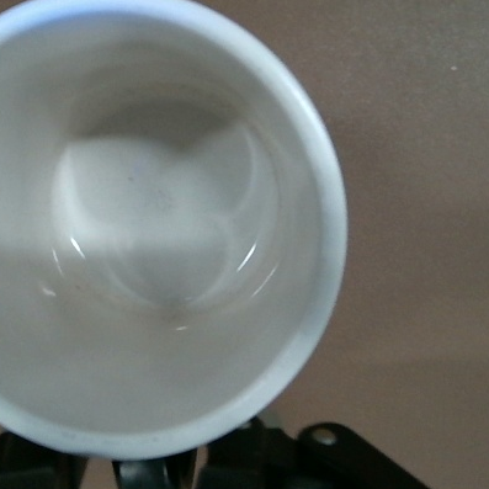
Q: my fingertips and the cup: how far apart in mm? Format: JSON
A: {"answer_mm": 58}
